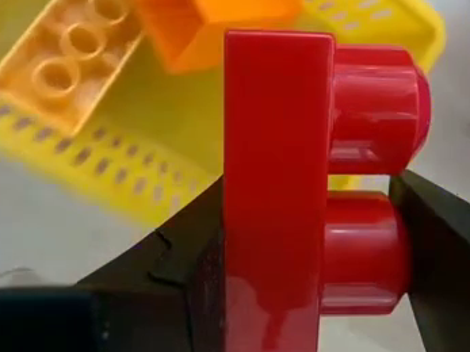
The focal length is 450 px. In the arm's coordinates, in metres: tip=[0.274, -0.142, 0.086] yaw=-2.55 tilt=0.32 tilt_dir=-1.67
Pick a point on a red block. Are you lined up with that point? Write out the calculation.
Red block: at (304, 199)
Going straight down, the gripper lands at: (323, 197)
Offset right in the image ≈ -0.012 m
Offset up in the image ≈ 0.008 m
Image right, in the arm's axes = (cos(yaw), sin(yaw)) = (cos(-2.55), sin(-2.55)) = (-0.830, -0.558)
Image up, in the arm's axes = (-sin(yaw), cos(yaw)) = (0.558, -0.830)
Move = offset right * image right + offset up * image up = -0.012 * (-0.830, -0.558) + 0.008 * (0.558, -0.830) = (0.014, 0.000) m
New position = tip + move = (0.274, -0.142) + (0.014, 0.000) = (0.288, -0.142) m
Distance to move = sqrt(0.014^2 + 0.000^2) = 0.014 m
Lined up (within 0.02 m)? 0.014 < 0.02, so yes
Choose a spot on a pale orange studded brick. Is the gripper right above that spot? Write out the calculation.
Pale orange studded brick: at (65, 52)
Going straight down, the gripper lands at: (323, 197)
Offset right in the image ≈ -0.072 m
Offset up in the image ≈ 0.036 m
Image right, in the arm's axes = (cos(yaw), sin(yaw)) = (cos(-2.55), sin(-2.55)) = (-0.830, -0.558)
Image up, in the arm's axes = (-sin(yaw), cos(yaw)) = (0.558, -0.830)
Move = offset right * image right + offset up * image up = -0.072 * (-0.830, -0.558) + 0.036 * (0.558, -0.830) = (0.080, 0.010) m
New position = tip + move = (0.274, -0.142) + (0.080, 0.010) = (0.354, -0.132) m
Distance to move = sqrt(0.080^2 + 0.010^2) = 0.081 m
Lined up (within 0.02 m)? 0.081 >= 0.02, so no
